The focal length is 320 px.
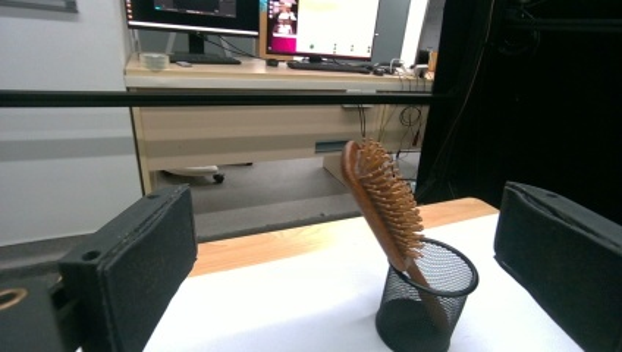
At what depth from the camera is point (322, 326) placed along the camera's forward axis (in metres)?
0.362

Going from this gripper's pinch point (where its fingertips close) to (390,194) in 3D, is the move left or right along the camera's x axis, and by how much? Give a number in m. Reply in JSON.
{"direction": "right", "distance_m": 0.059}

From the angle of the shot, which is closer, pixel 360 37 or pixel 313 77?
pixel 313 77

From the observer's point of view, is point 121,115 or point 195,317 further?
point 121,115

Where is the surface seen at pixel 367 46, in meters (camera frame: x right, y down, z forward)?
(0.312, -0.730, 1.785)

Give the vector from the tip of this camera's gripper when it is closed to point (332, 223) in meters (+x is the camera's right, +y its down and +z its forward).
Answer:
(0.028, 0.081, 0.476)

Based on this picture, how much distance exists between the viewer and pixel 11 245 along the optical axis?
4.053 feet

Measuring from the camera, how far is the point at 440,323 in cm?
31.4

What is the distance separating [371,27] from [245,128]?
92.3 centimetres

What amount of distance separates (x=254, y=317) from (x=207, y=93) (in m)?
0.822

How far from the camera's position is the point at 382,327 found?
13.84 inches

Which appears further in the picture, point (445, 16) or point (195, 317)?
point (445, 16)

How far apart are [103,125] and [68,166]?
0.208 metres

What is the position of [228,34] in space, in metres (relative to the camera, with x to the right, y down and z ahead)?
(-0.421, -0.710, 1.592)

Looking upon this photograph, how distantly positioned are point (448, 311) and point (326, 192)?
1.662m

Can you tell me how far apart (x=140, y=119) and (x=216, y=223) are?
606 mm

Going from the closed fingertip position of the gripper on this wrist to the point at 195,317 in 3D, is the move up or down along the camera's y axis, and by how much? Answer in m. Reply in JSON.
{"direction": "down", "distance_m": 0.152}

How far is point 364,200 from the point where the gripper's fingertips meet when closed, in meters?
0.159

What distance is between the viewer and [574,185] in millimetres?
1251

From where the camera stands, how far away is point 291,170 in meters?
2.221

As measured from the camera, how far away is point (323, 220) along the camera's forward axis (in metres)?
1.688

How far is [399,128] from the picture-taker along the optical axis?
1772 millimetres

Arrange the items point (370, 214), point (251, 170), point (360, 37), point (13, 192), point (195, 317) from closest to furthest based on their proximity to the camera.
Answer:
point (370, 214), point (195, 317), point (13, 192), point (360, 37), point (251, 170)

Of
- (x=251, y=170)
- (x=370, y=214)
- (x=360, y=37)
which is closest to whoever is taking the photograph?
(x=370, y=214)

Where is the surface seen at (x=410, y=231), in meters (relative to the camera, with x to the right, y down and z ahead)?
(0.089, 0.050, 0.289)

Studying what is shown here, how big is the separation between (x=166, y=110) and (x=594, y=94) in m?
1.615

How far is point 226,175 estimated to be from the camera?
2077mm
